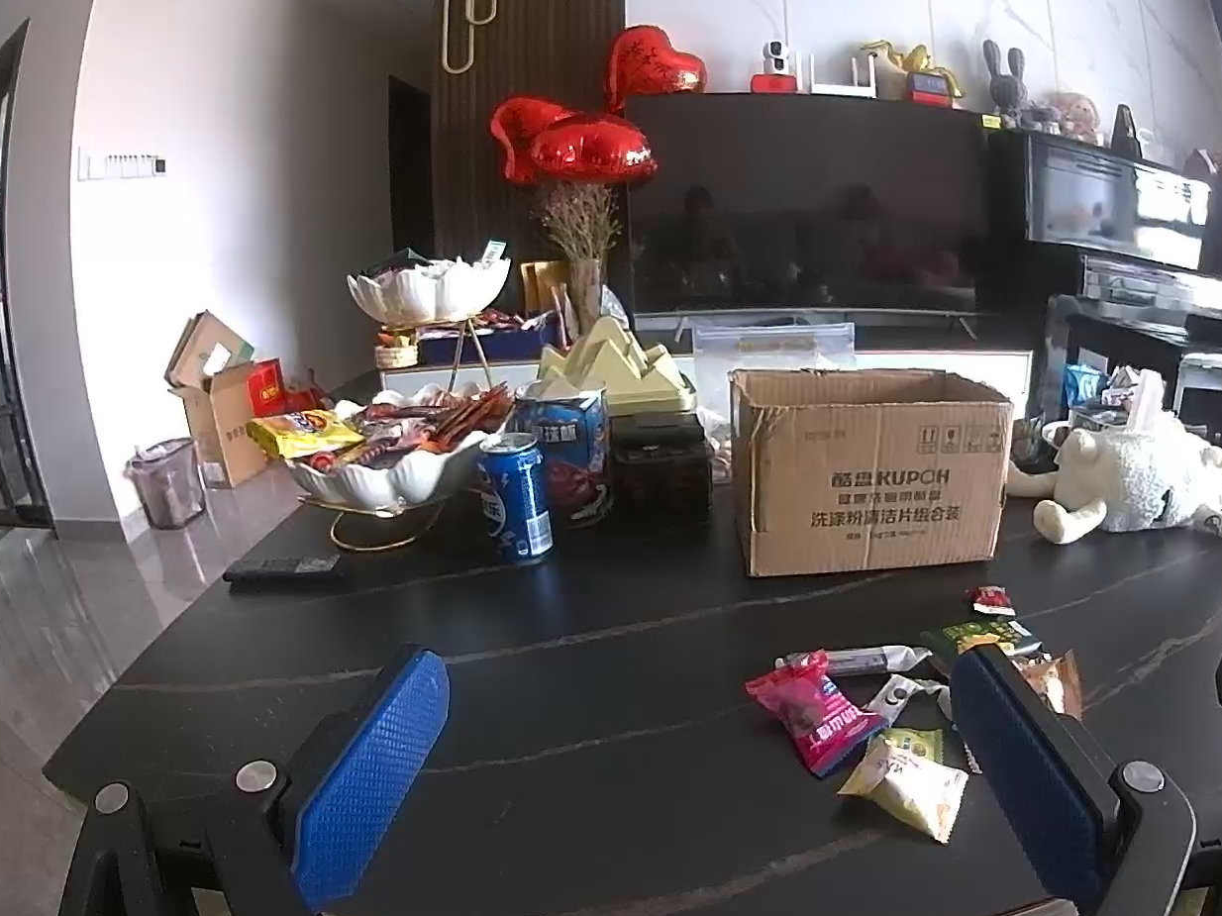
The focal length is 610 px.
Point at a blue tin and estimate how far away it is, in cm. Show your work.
Location: (568, 447)
Opposite edges: (558, 398), (563, 519)
Span in the image = sqrt((563 - 558)^2 + (519 - 398)^2) = 121 px
True span ≈ 12.4 cm
Distance from the camera = focal length * true span / span in the image = 610 * 12.4 / 121 = 62.5 cm
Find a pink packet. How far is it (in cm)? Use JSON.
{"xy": [818, 719], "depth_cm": 33.5}
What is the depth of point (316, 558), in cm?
55.5
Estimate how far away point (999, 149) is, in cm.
164.1
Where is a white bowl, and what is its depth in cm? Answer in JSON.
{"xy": [380, 476], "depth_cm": 50.1}
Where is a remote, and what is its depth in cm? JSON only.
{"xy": [283, 567], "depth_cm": 51.3}
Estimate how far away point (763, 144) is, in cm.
165.8
